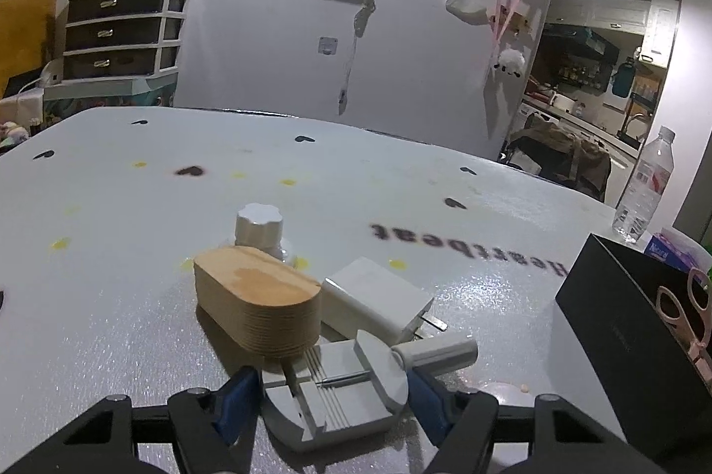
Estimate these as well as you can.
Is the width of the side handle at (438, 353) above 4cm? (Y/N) N
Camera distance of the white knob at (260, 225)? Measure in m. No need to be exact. 0.21m
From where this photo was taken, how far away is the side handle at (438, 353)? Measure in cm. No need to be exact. 16cm
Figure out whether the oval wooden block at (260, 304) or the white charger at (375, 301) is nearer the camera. the oval wooden block
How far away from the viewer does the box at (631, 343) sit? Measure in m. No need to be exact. 0.18m
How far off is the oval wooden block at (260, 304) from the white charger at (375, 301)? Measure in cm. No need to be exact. 7cm
